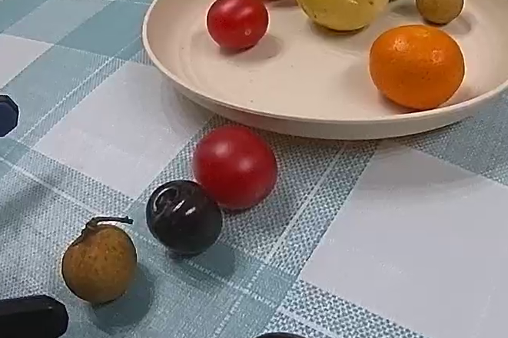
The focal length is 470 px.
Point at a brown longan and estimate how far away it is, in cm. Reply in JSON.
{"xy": [99, 262], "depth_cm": 14.6}
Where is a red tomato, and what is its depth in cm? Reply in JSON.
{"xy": [234, 167], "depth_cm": 16.7}
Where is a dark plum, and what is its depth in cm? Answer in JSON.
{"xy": [183, 218], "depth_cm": 15.5}
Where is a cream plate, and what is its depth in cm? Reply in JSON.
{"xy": [313, 92], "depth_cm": 21.8}
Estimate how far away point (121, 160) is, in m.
0.205
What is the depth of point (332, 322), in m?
0.154
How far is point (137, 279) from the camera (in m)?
0.169
